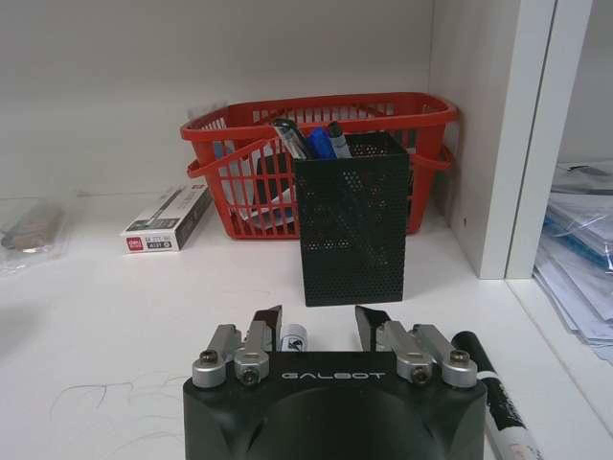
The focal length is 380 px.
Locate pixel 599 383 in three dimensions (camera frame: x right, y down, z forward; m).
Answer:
(0.156, 0.079, 0.195)

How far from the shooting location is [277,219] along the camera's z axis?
0.36 meters

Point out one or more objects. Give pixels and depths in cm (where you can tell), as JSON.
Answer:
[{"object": "black mesh pen holder", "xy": [350, 218]}, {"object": "red basket", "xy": [374, 126], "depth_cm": 29.7}, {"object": "white-bodied pen", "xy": [292, 335], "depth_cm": 23.1}, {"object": "black cap", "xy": [471, 349]}]

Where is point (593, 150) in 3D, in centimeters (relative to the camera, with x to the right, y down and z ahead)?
(36.4, -10.3, 46.3)

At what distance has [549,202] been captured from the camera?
1.000 ft

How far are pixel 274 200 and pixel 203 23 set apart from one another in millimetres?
253

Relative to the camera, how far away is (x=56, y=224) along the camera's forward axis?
438 mm

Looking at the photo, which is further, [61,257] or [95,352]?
[61,257]

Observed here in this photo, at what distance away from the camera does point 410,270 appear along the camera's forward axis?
30.8cm

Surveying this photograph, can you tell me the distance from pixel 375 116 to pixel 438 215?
14.7cm

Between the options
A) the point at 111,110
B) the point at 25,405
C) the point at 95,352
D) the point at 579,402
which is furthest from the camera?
the point at 111,110

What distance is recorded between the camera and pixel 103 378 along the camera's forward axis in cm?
22.9

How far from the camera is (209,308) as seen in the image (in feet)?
0.94

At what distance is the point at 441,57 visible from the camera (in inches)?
15.14

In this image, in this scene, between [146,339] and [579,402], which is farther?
[146,339]

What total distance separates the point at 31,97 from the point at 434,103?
1.699 feet

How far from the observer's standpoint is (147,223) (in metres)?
0.39

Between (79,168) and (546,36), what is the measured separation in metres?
0.57
